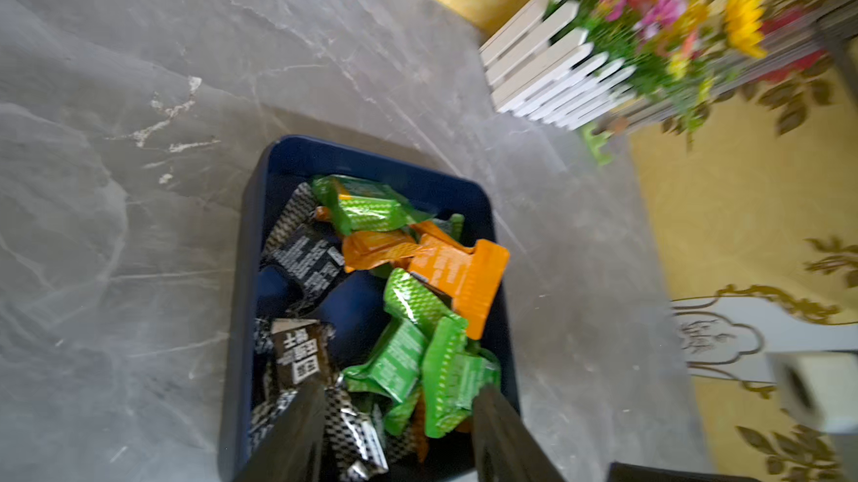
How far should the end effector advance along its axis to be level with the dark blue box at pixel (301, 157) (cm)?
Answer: 14.5 cm
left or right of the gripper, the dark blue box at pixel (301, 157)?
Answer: left
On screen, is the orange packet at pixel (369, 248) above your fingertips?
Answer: yes
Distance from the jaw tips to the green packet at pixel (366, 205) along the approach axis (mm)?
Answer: 144 mm
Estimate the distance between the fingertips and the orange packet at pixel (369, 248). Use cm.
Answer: 12.9 cm
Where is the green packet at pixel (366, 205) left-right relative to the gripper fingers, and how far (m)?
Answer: left: 0.018 m
